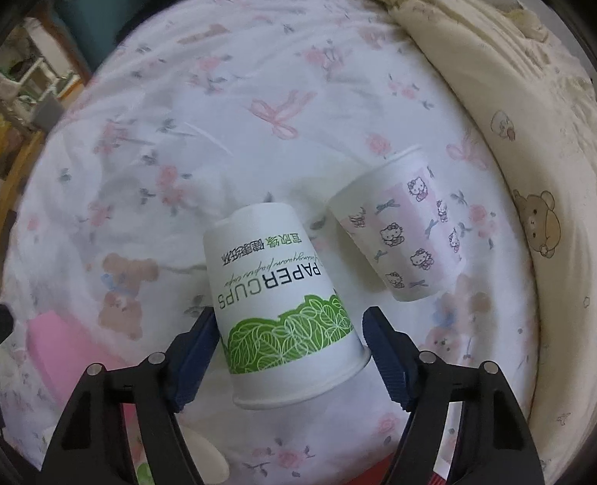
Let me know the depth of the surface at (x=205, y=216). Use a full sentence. Seen from the camera, the surface at (x=205, y=216) lies at a depth of 5.9 inches.
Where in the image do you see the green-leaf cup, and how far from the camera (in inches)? (x=280, y=301), 3.4 inches
